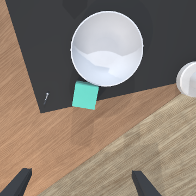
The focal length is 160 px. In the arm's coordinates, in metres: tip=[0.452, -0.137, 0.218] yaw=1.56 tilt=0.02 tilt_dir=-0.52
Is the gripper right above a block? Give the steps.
Block: at (85, 95)
Spot straight below the gripper: (84, 99)
Error right in the picture ~ 0.001 m
Error up in the picture ~ 0.010 m
Picture right, in the arm's axes = (cos(yaw), sin(yaw)) = (cos(1.56), sin(1.56)) = (0.011, 1.000)
Picture up, in the arm's axes = (-sin(yaw), cos(yaw)) = (-1.000, 0.011)
Move = error right * picture right + error up * picture up = 0.001 * (0.011, 1.000) + 0.010 * (-1.000, 0.011) = (-0.010, 0.001) m
Goal = tip + move = (0.452, -0.137) + (-0.010, 0.001) = (0.442, -0.136) m
Distance to move = sqrt((-0.010)**2 + 0.001**2) = 0.010 m
Lined up (within 0.02 m)? 0.010 < 0.02, so yes
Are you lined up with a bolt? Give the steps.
Bolt: at (46, 97)
Spot straight below the gripper: (84, 99)
Error right in the picture ~ -0.102 m
Error up in the picture ~ -0.009 m
Picture right, in the arm's axes = (cos(yaw), sin(yaw)) = (cos(1.56), sin(1.56)) = (0.011, 1.000)
Picture up, in the arm's axes = (-sin(yaw), cos(yaw)) = (-1.000, 0.011)
Move = error right * picture right + error up * picture up = -0.102 * (0.011, 1.000) + (-0.009) * (-1.000, 0.011) = (0.008, -0.102) m
Goal = tip + move = (0.452, -0.137) + (0.008, -0.102) = (0.460, -0.239) m
Distance to move = sqrt(0.008**2 + (-0.102)**2) = 0.102 m
Lined up (within 0.02 m)? 0.102 >= 0.02, so no
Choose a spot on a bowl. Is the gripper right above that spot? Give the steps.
Bowl: at (106, 48)
Spot straight below the gripper: (84, 99)
Error right in the picture ~ 0.052 m
Error up in the picture ~ 0.119 m
Picture right, in the arm's axes = (cos(yaw), sin(yaw)) = (cos(1.56), sin(1.56)) = (0.011, 1.000)
Picture up, in the arm's axes = (-sin(yaw), cos(yaw)) = (-1.000, 0.011)
Move = error right * picture right + error up * picture up = 0.052 * (0.011, 1.000) + 0.119 * (-1.000, 0.011) = (-0.118, 0.053) m
Goal = tip + move = (0.452, -0.137) + (-0.118, 0.053) = (0.334, -0.084) m
Distance to move = sqrt((-0.118)**2 + 0.053**2) = 0.129 m
Lined up (within 0.02 m)? 0.129 >= 0.02, so no
